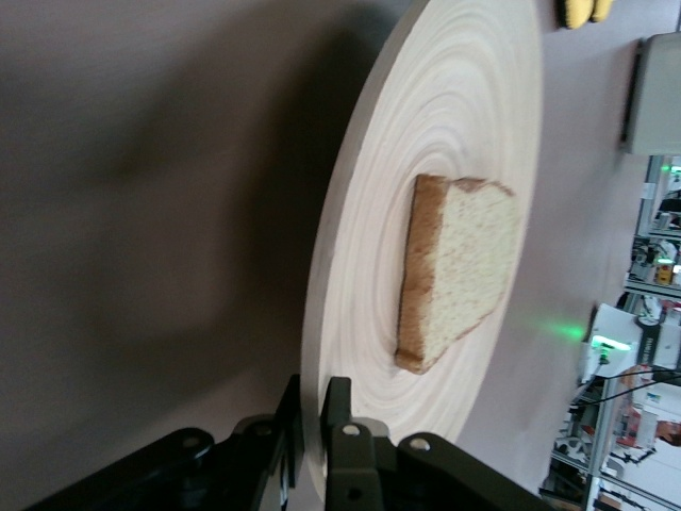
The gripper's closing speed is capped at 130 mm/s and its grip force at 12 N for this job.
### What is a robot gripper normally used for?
It is used to grasp, hold and move objects.

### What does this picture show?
A black gripper is at the edge of a round, pale wooden board with a slice of bread on it.

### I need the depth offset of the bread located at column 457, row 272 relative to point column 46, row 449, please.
around 10.7 cm

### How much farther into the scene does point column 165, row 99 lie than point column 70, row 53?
around 2.0 cm

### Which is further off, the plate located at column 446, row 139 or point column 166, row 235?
the plate located at column 446, row 139

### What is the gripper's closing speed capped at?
The closing speed is capped at 130 mm/s.

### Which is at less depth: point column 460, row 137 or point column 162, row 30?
point column 162, row 30

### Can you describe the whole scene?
The view is turned sideways, with a slice of bread lying on a round wooden board and black gripper fingers at the bottom of the picture. The board casts a dark shadow on a plain surface. In the background are a white machine with a green light, some cables and metal framing.

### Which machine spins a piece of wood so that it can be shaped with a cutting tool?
A wood lathe.

